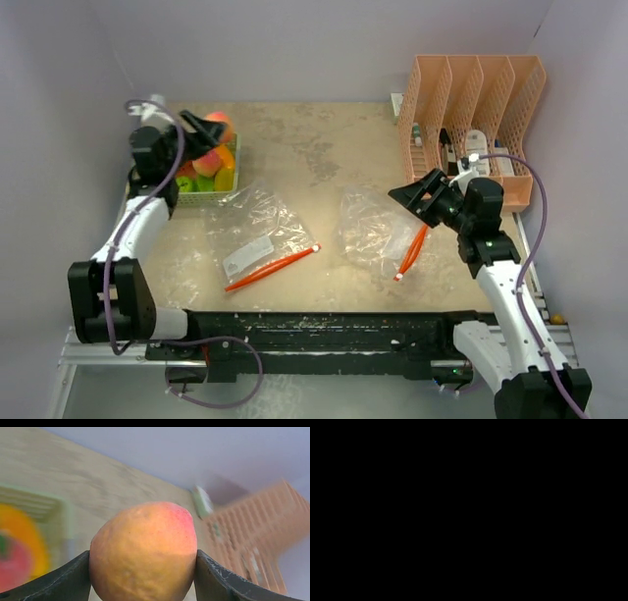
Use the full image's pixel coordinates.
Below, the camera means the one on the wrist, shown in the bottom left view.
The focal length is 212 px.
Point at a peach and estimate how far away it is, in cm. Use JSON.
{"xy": [144, 544], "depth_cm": 10.9}
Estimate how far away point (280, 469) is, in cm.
73.1
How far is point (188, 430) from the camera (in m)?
0.510
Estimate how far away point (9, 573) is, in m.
0.205
